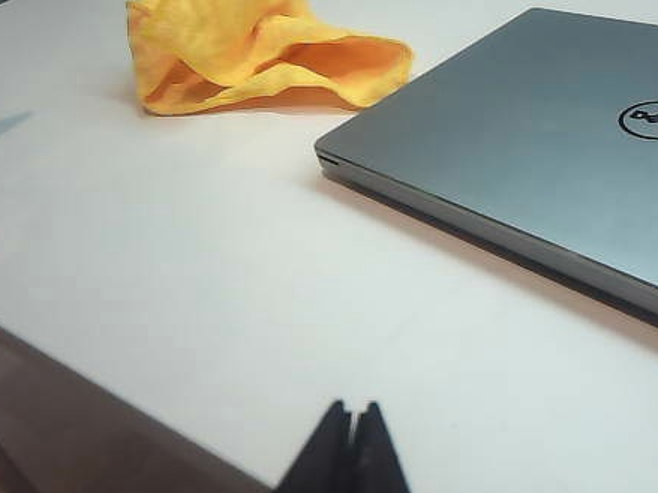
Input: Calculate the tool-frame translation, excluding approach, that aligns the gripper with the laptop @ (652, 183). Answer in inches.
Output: 4.4 in to the right, then 3.6 in down
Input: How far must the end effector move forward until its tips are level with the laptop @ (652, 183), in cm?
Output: 20.8 cm
